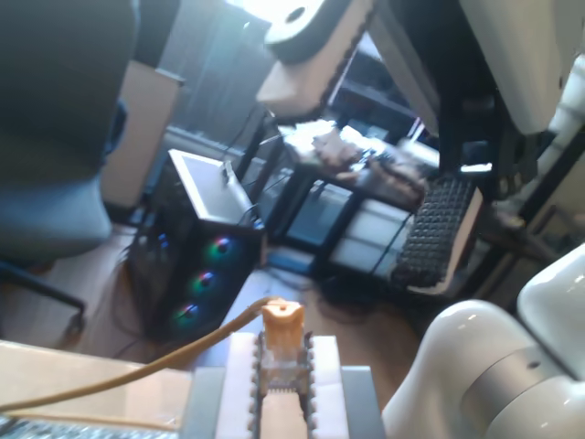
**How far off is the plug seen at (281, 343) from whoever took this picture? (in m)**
About 0.125m

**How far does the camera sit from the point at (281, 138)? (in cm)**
About 220.9cm

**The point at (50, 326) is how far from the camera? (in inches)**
About 68.5in

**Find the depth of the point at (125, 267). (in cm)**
About 215.6cm

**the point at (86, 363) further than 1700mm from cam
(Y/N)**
N

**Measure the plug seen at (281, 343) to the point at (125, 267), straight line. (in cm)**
About 213.5cm

